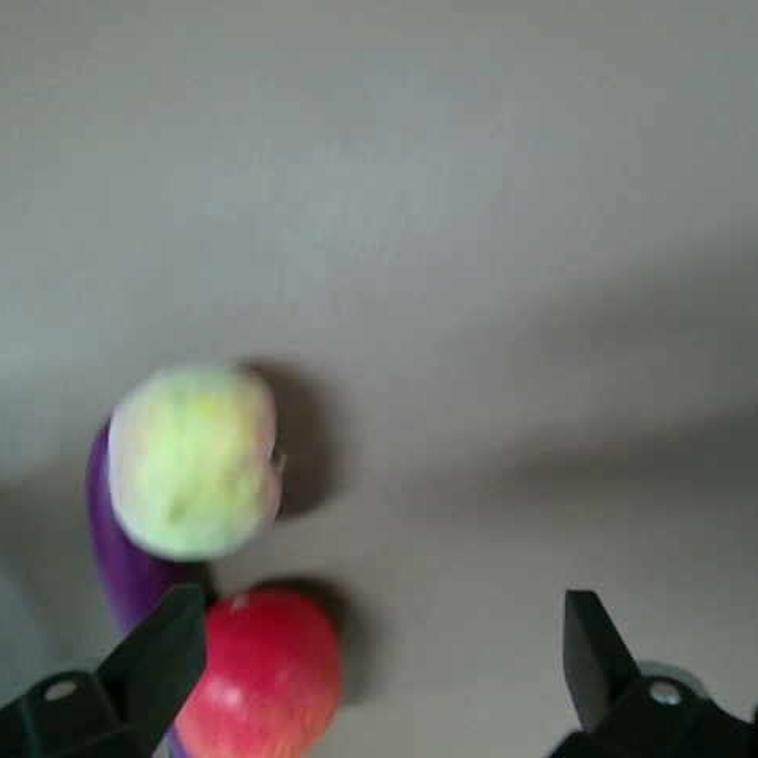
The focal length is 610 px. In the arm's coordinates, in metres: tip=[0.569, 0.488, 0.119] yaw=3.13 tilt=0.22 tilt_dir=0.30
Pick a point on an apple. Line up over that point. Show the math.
Apple: pixel (262, 671)
Where the gripper would land: (461, 461)
Error right in the image: about -0.075 m
Error up in the image: about -0.077 m
Image right, in the arm's axes = (cos(yaw), sin(yaw)) = (cos(3.13), sin(3.13)) = (-1.000, 0.012)
Image up, in the arm's axes = (-sin(yaw), cos(yaw)) = (-0.012, -1.000)
Move = error right * image right + error up * image up = -0.075 * (-1.000, 0.012) + (-0.077) * (-0.012, -1.000) = (0.076, 0.076) m
Goal = tip + move = (0.569, 0.488) + (0.076, 0.076) = (0.645, 0.564) m
Length of the move = sqrt(0.076^2 + 0.076^2) = 0.107 m
Lined up before the move (within 0.02 m)? 0.107 >= 0.02, so no
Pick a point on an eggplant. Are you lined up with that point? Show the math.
Eggplant: pixel (117, 555)
Where the gripper would land: (461, 461)
Error right in the image: about -0.155 m
Error up in the image: about -0.040 m
Image right, in the arm's axes = (cos(yaw), sin(yaw)) = (cos(3.13), sin(3.13)) = (-1.000, 0.012)
Image up, in the arm's axes = (-sin(yaw), cos(yaw)) = (-0.012, -1.000)
Move = error right * image right + error up * image up = -0.155 * (-1.000, 0.012) + (-0.040) * (-0.012, -1.000) = (0.155, 0.038) m
Goal = tip + move = (0.569, 0.488) + (0.155, 0.038) = (0.724, 0.526) m
Length of the move = sqrt(0.155^2 + 0.038^2) = 0.160 m
Lined up (within 0.02 m)? 0.160 >= 0.02, so no
